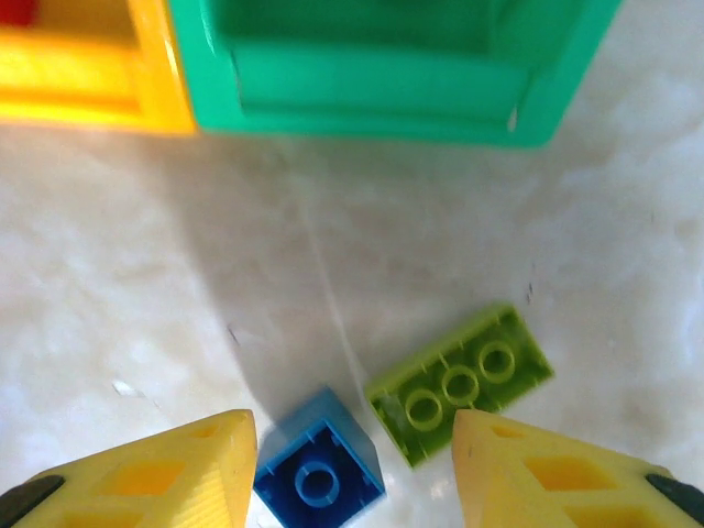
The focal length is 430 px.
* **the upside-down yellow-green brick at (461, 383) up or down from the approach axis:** down
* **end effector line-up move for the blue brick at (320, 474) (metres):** left by 0.011, down by 0.050
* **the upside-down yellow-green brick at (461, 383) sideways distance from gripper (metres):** right by 0.040
